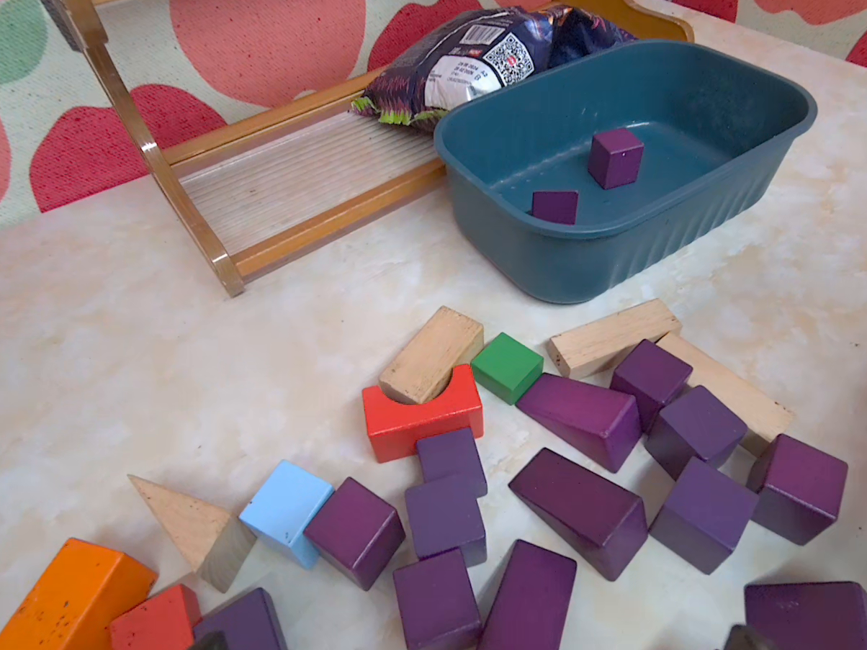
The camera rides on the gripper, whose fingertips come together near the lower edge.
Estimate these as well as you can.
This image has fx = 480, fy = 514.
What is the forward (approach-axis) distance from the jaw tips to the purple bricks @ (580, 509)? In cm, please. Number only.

10.6

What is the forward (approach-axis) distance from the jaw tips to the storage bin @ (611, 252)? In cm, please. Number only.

21.3

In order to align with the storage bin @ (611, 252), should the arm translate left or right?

right

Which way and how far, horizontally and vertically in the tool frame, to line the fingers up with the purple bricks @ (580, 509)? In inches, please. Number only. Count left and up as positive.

[-2.0, -2.4]

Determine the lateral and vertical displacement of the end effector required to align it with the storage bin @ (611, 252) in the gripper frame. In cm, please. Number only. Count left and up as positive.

[-8.0, 2.2]

